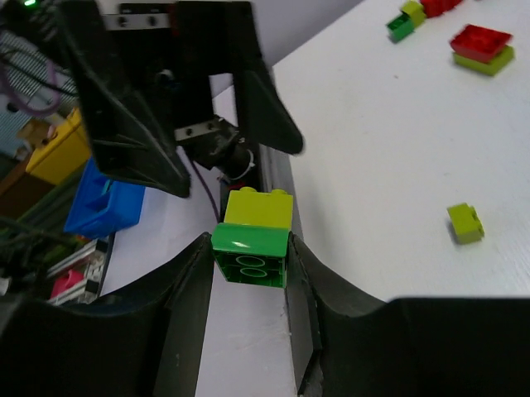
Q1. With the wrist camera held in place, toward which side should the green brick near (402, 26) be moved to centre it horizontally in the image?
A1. left

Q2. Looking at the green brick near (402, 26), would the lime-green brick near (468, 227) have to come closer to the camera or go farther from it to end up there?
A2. farther

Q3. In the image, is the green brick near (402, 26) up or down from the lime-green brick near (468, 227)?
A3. up

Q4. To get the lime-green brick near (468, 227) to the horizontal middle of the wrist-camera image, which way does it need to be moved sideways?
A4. left

